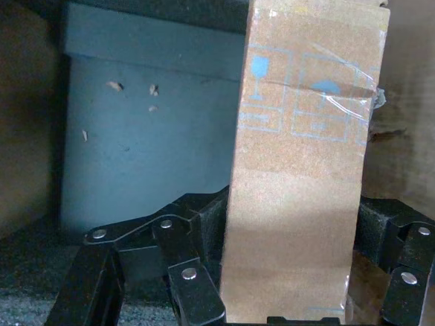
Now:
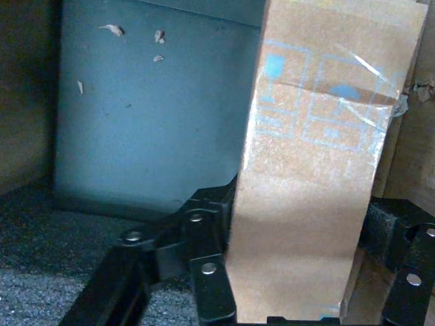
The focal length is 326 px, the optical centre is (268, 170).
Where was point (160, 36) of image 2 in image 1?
[155, 90]
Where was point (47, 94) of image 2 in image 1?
[54, 142]
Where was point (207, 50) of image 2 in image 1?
[194, 100]
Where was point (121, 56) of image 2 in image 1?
[121, 107]
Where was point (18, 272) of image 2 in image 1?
[34, 299]
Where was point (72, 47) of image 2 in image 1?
[78, 101]
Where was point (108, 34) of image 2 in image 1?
[109, 90]
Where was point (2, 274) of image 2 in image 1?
[20, 302]
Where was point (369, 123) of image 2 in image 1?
moved
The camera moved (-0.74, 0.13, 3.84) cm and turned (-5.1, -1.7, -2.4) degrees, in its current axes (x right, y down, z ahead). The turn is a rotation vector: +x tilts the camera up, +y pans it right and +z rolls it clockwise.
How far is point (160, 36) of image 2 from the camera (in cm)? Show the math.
In image 1: (155, 90)
Lens distortion: small
Corrected for the turn = (155, 90) rotated by (5.1, 1.7, 2.4) degrees = (167, 55)
Parallax in y = 55 - 36 = 19 px
Pixels from centre = 55 - 170 = -115 px
Depth = (focal length * move down - pixels from centre * move ahead) / parallax = (326 * 0.13 - (-115) * 3.84) / 19 = (42.38 - (-441.6)) / 19 = 483.98 / 19 = 25.5 cm
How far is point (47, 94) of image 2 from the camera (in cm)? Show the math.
In image 1: (54, 142)
Lens distortion: small
Corrected for the turn = (54, 142) rotated by (5.1, 1.7, 2.4) degrees = (67, 105)
Parallax in x = 67 - 47 = 20 px
Pixels from centre = 67 - 268 = -201 px
Depth = (focal length * move right - pixels from centre * move ahead) / parallax = (326 * (-0.74) - (-201) * 3.84) / 20 = (-241.24 - (-771.84)) / 20 = 530.6 / 20 = 26.5 cm
